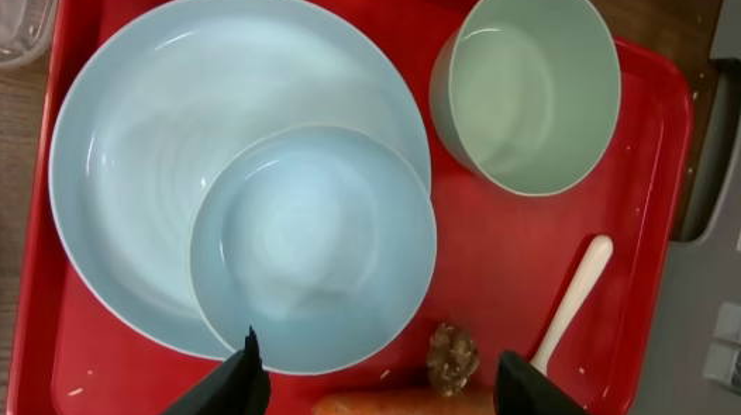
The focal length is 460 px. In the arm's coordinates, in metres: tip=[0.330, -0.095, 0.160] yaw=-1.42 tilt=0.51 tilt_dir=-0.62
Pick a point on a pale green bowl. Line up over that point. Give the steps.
Pale green bowl: at (528, 86)
Spot straight below the gripper: (266, 244)
Gap right in the picture ≈ 0.174 m
Gap up in the picture ≈ 0.098 m
Picture right, in the arm's axes = (cos(yaw), sin(yaw)) = (cos(-1.42), sin(-1.42)) = (0.150, -0.989)
Picture up, in the arm's axes = (-sin(yaw), cos(yaw)) = (0.989, 0.150)
Move = gap right × picture right + gap up × picture up = 0.174 × (0.150, -0.989) + 0.098 × (0.989, 0.150) = (0.123, -0.157) m
Target = tip + move = (0.330, -0.095) + (0.123, -0.157) = (0.453, -0.252) m
Length of the move = √(0.123² + (-0.157)²) = 0.199 m
Lined up before the move (within 0.02 m)? 0.199 ≥ 0.02, so no
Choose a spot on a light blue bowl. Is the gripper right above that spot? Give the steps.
Light blue bowl: at (313, 246)
Spot straight below the gripper: (266, 244)
Gap right in the picture ≈ 0.026 m
Gap up in the picture ≈ -0.003 m
Picture right, in the arm's axes = (cos(yaw), sin(yaw)) = (cos(-1.42), sin(-1.42)) = (0.150, -0.989)
Picture up, in the arm's axes = (-sin(yaw), cos(yaw)) = (0.989, 0.150)
Move = gap right × picture right + gap up × picture up = 0.026 × (0.150, -0.989) + (-0.003) × (0.989, 0.150) = (0.001, -0.026) m
Target = tip + move = (0.330, -0.095) + (0.001, -0.026) = (0.331, -0.121) m
Length of the move = √(0.001² + (-0.026)²) = 0.026 m
Lined up (within 0.02 m)? 0.026 ≥ 0.02, so no
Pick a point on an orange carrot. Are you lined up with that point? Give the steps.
Orange carrot: at (403, 411)
Spot straight below the gripper: (266, 244)
Gap right in the picture ≈ 0.078 m
Gap up in the picture ≈ -0.106 m
Picture right, in the arm's axes = (cos(yaw), sin(yaw)) = (cos(-1.42), sin(-1.42)) = (0.150, -0.989)
Picture up, in the arm's axes = (-sin(yaw), cos(yaw)) = (0.989, 0.150)
Move = gap right × picture right + gap up × picture up = 0.078 × (0.150, -0.989) + (-0.106) × (0.989, 0.150) = (-0.093, -0.093) m
Target = tip + move = (0.330, -0.095) + (-0.093, -0.093) = (0.237, -0.188) m
Length of the move = √((-0.093)² + (-0.093)²) = 0.132 m
Lined up (within 0.02 m)? 0.132 ≥ 0.02, so no
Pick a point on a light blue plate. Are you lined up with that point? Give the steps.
Light blue plate: at (141, 141)
Spot straight below the gripper: (266, 244)
Gap right in the picture ≈ -0.060 m
Gap up in the picture ≈ 0.055 m
Picture right, in the arm's axes = (cos(yaw), sin(yaw)) = (cos(-1.42), sin(-1.42)) = (0.150, -0.989)
Picture up, in the arm's axes = (-sin(yaw), cos(yaw)) = (0.989, 0.150)
Move = gap right × picture right + gap up × picture up = -0.060 × (0.150, -0.989) + 0.055 × (0.989, 0.150) = (0.045, 0.068) m
Target = tip + move = (0.330, -0.095) + (0.045, 0.068) = (0.375, -0.027) m
Length of the move = √(0.045² + 0.068²) = 0.082 m
Lined up (within 0.02 m)? 0.082 ≥ 0.02, so no
